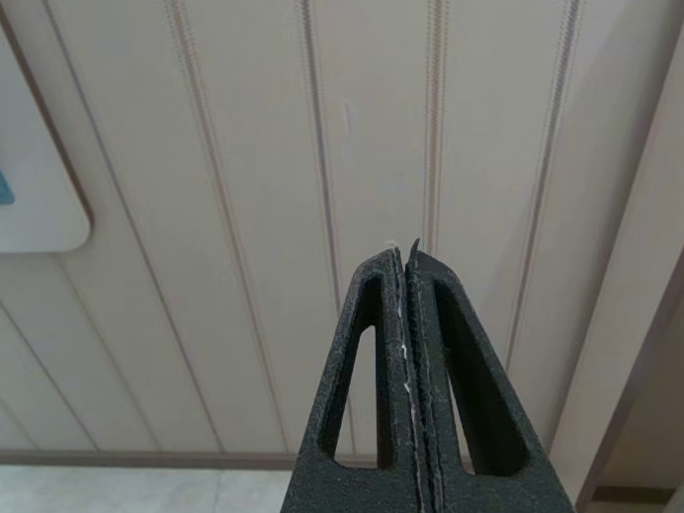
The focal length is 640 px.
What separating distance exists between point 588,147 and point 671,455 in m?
0.60

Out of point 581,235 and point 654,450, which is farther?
point 654,450

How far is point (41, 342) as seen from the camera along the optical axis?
0.87 metres

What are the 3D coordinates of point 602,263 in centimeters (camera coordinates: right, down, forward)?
(29.7, 0.9, 72.8)

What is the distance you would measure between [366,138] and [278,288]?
0.775 ft

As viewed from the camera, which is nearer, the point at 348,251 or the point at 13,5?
the point at 13,5

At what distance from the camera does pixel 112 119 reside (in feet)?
2.06

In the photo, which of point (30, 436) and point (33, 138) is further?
point (30, 436)

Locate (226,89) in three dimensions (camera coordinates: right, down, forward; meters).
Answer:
(-0.106, -0.154, 0.604)

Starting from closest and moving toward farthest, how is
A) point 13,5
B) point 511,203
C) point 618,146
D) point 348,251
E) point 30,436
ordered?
point 13,5
point 618,146
point 511,203
point 348,251
point 30,436

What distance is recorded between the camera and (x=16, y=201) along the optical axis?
684 mm

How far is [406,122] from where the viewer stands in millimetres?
620

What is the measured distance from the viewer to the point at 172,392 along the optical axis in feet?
3.09

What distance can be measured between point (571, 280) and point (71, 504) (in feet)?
2.84

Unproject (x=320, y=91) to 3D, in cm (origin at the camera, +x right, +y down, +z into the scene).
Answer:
(-1.9, -15.1, 60.2)

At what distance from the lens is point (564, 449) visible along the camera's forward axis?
0.88 meters

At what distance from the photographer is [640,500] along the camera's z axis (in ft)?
3.38

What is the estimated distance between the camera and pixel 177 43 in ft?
1.89

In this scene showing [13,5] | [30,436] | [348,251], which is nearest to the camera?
[13,5]

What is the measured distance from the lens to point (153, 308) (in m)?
0.82

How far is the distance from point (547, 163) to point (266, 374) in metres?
0.48

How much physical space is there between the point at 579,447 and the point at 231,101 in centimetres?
59.4

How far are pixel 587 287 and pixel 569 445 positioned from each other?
244 millimetres
